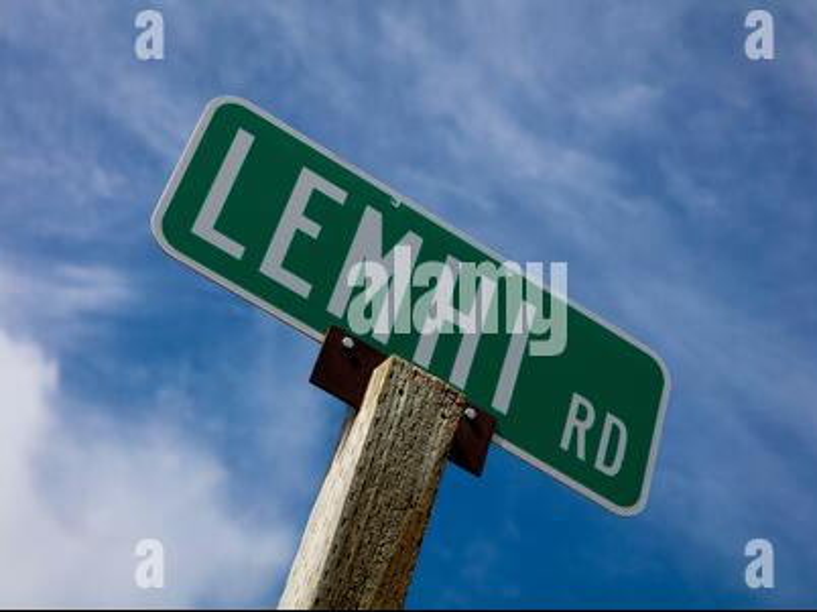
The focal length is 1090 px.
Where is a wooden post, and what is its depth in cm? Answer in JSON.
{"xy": [376, 495], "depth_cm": 103.8}
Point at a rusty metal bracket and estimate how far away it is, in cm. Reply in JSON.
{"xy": [352, 385], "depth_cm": 114.3}
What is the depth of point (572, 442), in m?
1.278
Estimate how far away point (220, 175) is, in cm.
121.9
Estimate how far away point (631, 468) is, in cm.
131.6
